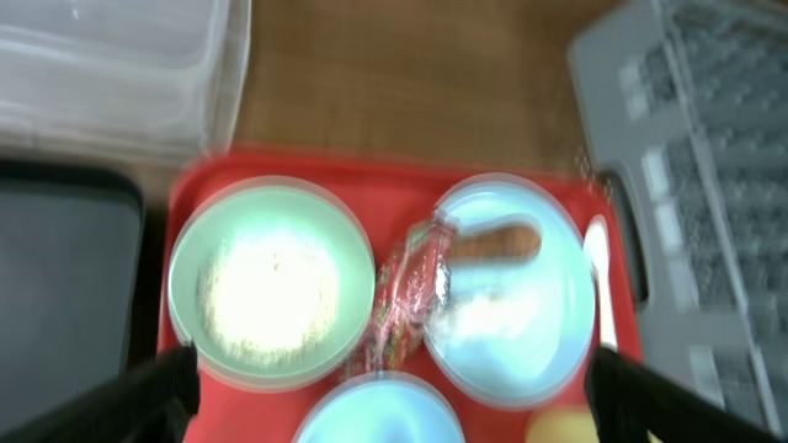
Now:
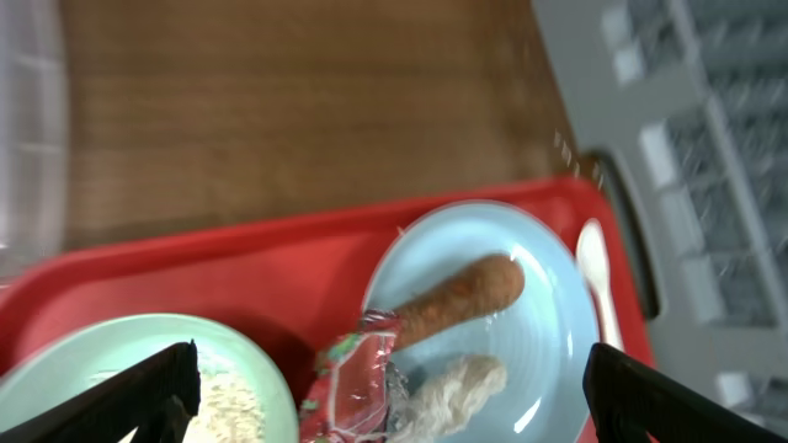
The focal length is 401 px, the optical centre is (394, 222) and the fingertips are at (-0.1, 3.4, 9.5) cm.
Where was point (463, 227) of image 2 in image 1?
[500, 200]
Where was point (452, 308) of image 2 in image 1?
[486, 246]
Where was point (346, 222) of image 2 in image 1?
[412, 177]
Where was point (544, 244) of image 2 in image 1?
[560, 228]
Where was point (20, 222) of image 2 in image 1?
[214, 119]
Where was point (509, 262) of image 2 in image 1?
[531, 231]
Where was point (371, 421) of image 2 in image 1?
[422, 296]
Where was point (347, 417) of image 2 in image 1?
[408, 288]
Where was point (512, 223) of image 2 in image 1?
[538, 207]
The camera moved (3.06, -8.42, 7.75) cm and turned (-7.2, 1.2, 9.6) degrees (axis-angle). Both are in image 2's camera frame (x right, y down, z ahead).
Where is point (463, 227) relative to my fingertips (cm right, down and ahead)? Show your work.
In image 1: (500, 200)
Lens distortion: small
Without the rotation = (500, 200) rotated by (7.2, -1.2, -9.6) degrees = (483, 132)
Parallax in y = 132 - 227 = -95 px
Pixels from centre = 132 - 222 = -90 px
Depth = (focal length · move down - pixels from centre · move ahead) / parallax = (401 · (-8.42) - (-90) · 7.75) / (-95) = (-3376.42 - (-697.5)) / (-95) = -2678.92 / (-95) = 28.2 cm
Right of the camera = (x - centre x) · depth / focal length = (463 - 394) · 28.2 / 401 = 4.9 cm
Down from the camera = (y - centre y) · depth / focal length = (227 - 222) · 28.2 / 401 = 0.4 cm
From the fingertips = (right, down, depth) - fingertips = (4.9, 0.4, 28.2) - (-0.1, 3.4, 9.5) = (5.0, -3.0, 18.7) cm
Would the fingertips close on that exact spot? no
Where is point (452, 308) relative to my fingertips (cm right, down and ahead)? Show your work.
In image 1: (486, 246)
Lens distortion: small
Without the rotation = (486, 246) rotated by (7.2, -1.2, -9.6) degrees = (476, 181)
Parallax in y = 181 - 308 = -127 px
Pixels from centre = 181 - 222 = -41 px
Depth = (focal length · move down - pixels from centre · move ahead) / parallax = (401 · (-8.42) - (-41) · 7.75) / (-127) = (-3376.42 - (-317.75)) / (-127) = -3058.67 / (-127) = 24.1 cm
Right of the camera = (x - centre x) · depth / focal length = (452 - 394) · 24.1 / 401 = 3.5 cm
Down from the camera = (y - centre y) · depth / focal length = (308 - 222) · 24.1 / 401 = 5.2 cm
From the fingertips = (right, down, depth) - fingertips = (3.5, 5.2, 24.1) - (-0.1, 3.4, 9.5) = (3.6, 1.8, 14.6) cm
Would the fingertips close on that exact spot? no
